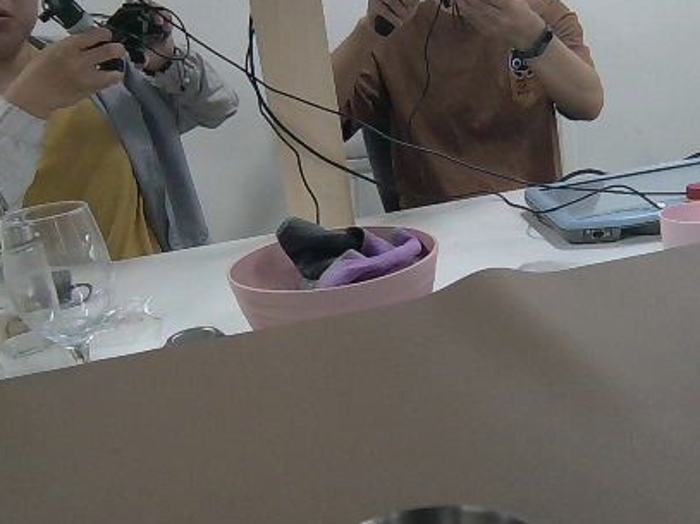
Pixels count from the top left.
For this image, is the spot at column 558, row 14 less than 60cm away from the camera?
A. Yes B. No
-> B
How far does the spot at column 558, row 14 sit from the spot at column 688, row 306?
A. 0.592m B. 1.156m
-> B
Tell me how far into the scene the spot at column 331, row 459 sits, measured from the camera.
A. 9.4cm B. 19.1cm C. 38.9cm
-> C
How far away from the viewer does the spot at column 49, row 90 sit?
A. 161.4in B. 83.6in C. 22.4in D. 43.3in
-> D
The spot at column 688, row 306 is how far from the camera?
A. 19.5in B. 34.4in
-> A
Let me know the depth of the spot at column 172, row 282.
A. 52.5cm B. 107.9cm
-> B
